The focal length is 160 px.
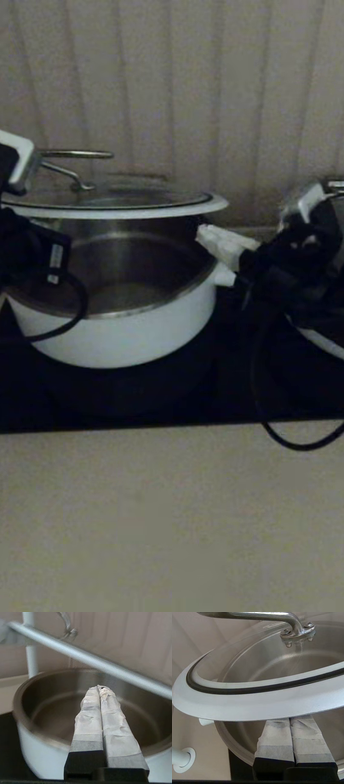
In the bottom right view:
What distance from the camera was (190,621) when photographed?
15.63 inches

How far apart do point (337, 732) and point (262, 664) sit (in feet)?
0.792

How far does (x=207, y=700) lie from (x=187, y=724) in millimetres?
371

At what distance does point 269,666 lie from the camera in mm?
415

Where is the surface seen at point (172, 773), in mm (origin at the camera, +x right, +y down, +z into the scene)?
(-191, 170, 364)

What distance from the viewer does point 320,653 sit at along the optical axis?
382 mm

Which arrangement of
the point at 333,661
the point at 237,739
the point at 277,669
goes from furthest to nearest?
the point at 277,669, the point at 333,661, the point at 237,739

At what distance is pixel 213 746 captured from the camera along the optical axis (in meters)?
0.374

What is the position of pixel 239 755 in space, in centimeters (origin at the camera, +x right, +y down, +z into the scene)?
(-2.6, 7.8, 21.5)

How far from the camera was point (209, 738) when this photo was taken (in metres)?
0.393

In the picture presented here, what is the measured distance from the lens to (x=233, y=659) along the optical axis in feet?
1.124

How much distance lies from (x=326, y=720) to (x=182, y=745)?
355 mm

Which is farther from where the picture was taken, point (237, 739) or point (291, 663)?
point (291, 663)

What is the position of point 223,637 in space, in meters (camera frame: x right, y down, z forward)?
(-0.092, -0.164, 0.433)

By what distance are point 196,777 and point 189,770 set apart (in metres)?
0.030

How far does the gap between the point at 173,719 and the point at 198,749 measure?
0.160 meters

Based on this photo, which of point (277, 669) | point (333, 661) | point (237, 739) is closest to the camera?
point (237, 739)

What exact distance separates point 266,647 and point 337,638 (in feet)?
0.550

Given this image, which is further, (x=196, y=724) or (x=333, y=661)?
(x=196, y=724)

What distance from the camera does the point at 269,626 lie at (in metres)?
0.386

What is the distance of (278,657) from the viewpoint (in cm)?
41.2

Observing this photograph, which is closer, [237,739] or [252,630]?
[237,739]

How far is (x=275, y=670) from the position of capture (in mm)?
412
